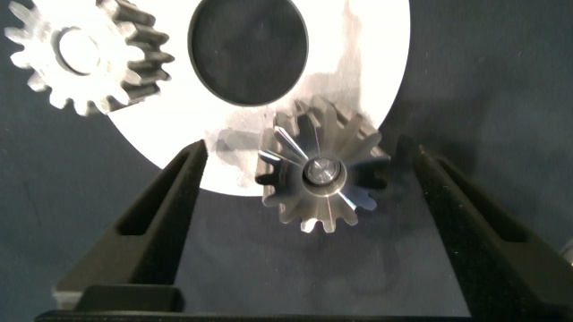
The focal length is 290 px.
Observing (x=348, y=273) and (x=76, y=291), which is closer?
(x=76, y=291)

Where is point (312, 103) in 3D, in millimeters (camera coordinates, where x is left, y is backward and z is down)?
(-12, -132, -26)

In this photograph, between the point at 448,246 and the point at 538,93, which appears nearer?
the point at 448,246

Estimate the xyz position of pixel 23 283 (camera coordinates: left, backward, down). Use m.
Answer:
(0.146, -0.161, 0.068)

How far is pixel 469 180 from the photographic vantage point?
0.099 m

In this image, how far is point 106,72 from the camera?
0.315 ft

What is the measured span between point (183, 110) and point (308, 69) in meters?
0.058

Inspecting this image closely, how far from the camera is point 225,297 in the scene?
0.172 metres

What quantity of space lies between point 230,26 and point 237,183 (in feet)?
0.232

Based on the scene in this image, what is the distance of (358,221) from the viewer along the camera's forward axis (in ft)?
0.524

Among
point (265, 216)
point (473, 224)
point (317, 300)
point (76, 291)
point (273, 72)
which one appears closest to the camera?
point (76, 291)

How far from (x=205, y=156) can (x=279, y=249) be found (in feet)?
0.228

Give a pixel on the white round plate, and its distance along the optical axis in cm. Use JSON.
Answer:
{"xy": [376, 54], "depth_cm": 12.6}

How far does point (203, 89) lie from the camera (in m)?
0.127

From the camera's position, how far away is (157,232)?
0.259ft

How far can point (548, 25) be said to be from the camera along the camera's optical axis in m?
0.132

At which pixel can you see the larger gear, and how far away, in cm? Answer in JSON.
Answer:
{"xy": [320, 170], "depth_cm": 11.8}

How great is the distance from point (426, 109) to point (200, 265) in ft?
0.476

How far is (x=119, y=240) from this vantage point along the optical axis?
7.5 cm
